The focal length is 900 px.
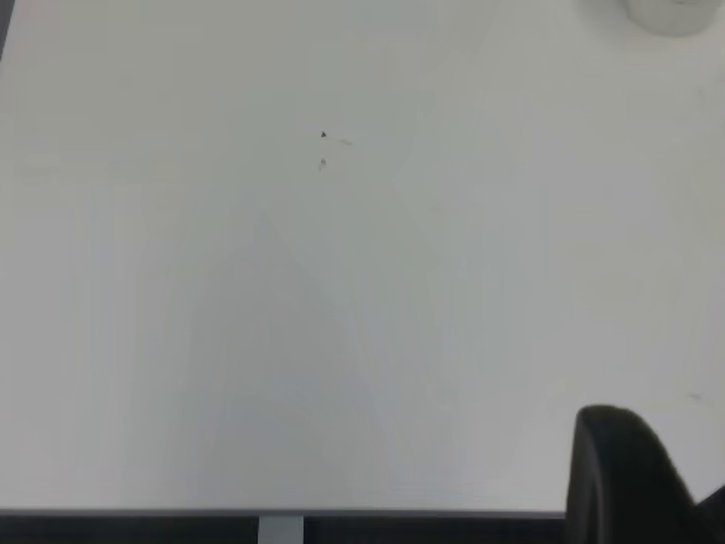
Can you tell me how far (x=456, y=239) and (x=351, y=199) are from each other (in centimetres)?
7.0

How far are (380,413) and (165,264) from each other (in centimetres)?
15.9

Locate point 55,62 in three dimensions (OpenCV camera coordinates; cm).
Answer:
(-20.8, -14.2, 61.2)

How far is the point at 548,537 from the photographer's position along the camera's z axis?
51.43 inches

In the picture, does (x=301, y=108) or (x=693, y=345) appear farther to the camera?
(x=301, y=108)

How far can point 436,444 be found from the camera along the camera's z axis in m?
0.491

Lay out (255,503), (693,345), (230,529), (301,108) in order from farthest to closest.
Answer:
1. (230,529)
2. (301,108)
3. (693,345)
4. (255,503)

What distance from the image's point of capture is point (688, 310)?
0.524 m

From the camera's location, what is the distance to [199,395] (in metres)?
0.506

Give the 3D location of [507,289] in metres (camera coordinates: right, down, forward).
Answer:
(0.085, 0.010, 0.532)

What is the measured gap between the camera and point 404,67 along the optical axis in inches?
23.87

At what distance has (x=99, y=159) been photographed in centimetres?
57.7

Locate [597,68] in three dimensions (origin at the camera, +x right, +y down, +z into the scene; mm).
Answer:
(156, -135, 602)

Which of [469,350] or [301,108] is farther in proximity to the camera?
[301,108]

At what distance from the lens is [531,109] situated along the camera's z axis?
589 millimetres

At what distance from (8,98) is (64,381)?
209 millimetres

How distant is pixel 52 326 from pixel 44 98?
0.167m

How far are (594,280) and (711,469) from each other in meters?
0.121

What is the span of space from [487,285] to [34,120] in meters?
0.313

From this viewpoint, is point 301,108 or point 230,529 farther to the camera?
point 230,529

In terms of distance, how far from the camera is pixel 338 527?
1.317m

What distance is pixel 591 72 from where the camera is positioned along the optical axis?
1.973 feet

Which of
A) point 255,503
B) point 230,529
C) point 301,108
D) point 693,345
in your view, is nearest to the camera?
point 255,503
